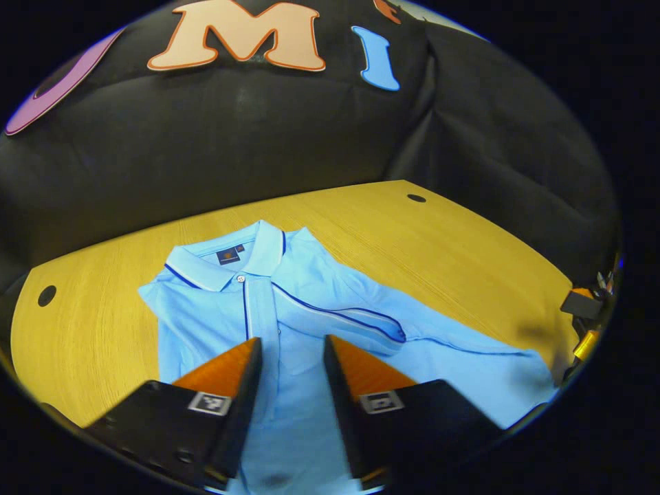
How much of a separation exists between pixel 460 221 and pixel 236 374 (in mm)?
534

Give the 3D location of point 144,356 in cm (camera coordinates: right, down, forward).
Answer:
(-15.5, 10.9, 11.6)

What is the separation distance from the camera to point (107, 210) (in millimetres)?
220

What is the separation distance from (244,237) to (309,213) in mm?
144

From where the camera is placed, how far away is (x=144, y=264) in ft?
0.712

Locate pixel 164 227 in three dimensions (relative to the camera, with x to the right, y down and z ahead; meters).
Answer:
(-0.283, -0.043, 0.302)

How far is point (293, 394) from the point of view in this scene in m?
0.124

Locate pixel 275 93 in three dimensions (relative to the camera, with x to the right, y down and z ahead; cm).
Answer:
(-7.9, -31.0, 28.8)

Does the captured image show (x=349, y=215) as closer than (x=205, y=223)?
No

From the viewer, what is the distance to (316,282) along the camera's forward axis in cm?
23.9

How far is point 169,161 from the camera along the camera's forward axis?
0.257m

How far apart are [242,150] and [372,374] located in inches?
15.55

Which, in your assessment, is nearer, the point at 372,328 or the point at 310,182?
the point at 372,328

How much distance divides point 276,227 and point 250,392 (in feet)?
0.963

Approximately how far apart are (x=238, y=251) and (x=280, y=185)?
0.219 metres

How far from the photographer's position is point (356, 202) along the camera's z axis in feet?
1.513

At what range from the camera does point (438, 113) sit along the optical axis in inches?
22.85

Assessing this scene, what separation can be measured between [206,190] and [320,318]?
0.321 m

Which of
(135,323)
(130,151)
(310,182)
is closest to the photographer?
(135,323)

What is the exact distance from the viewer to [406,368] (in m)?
0.152

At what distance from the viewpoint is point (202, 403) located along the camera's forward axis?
0.052 metres

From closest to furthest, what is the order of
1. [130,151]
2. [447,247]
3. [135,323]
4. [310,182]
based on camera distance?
1. [135,323]
2. [130,151]
3. [447,247]
4. [310,182]

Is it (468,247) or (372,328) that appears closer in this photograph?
(372,328)
